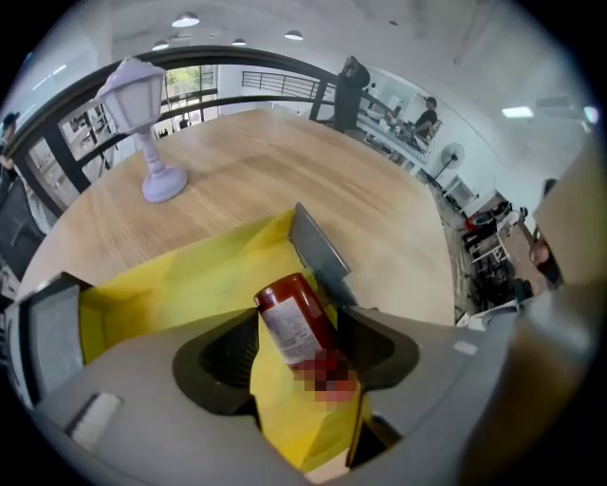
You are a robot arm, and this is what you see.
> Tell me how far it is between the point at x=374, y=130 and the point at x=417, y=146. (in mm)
534 millimeters
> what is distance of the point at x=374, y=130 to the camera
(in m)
0.946 meters
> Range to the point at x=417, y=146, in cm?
101.0 centimeters
